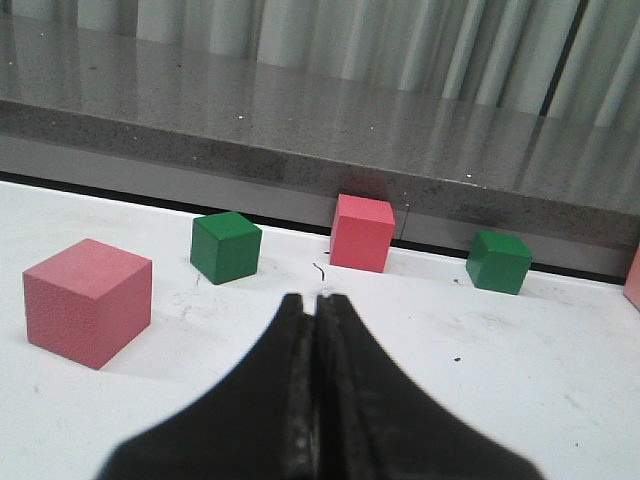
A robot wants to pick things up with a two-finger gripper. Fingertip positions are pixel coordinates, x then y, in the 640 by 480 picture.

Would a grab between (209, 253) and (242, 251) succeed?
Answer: No

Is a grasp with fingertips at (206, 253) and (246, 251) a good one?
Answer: No

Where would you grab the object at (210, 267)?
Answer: [[185, 255], [264, 250]]

